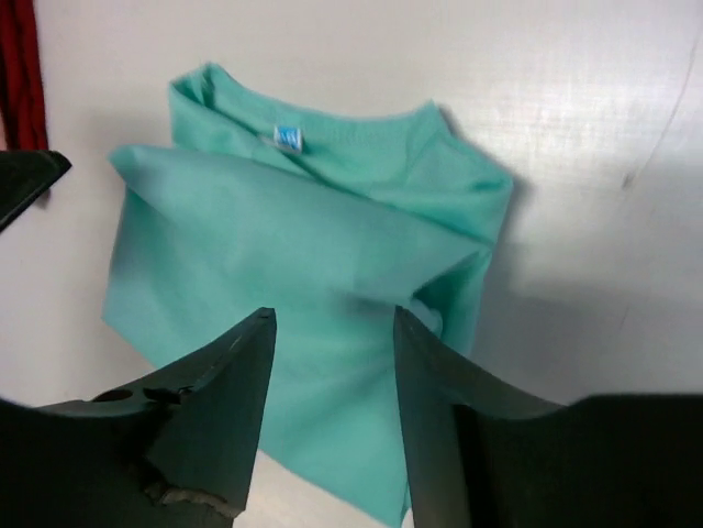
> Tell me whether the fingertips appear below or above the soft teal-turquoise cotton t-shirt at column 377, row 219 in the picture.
Below
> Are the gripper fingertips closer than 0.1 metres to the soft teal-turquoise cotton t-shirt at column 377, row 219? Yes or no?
Yes
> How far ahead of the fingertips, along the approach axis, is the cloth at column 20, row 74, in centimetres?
31.5 centimetres
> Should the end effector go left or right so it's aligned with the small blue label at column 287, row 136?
Left
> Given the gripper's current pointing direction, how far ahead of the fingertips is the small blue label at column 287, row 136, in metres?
0.137 metres
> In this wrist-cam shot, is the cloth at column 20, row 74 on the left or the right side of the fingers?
Left
